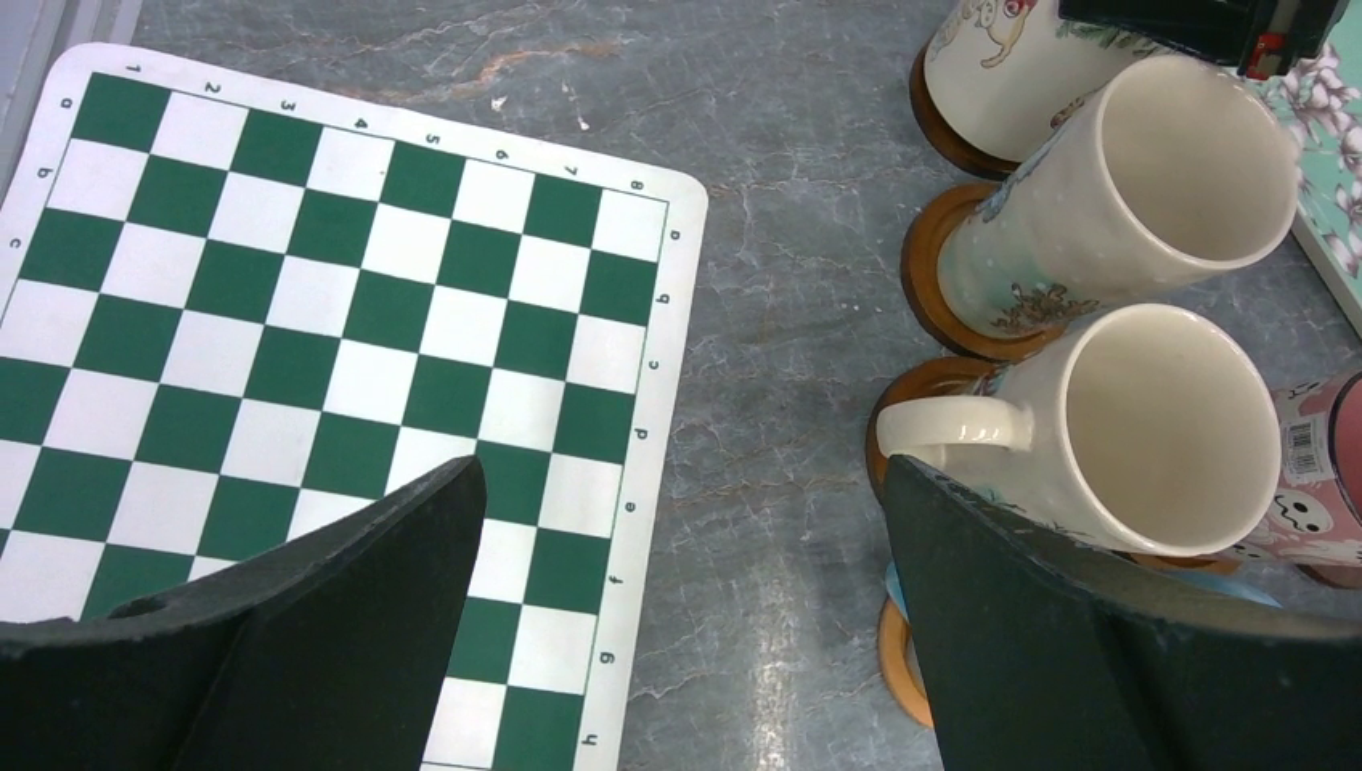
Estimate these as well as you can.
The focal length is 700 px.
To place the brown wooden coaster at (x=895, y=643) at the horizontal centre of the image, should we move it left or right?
Left.
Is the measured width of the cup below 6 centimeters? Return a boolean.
False
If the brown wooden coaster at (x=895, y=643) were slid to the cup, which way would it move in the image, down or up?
Up.
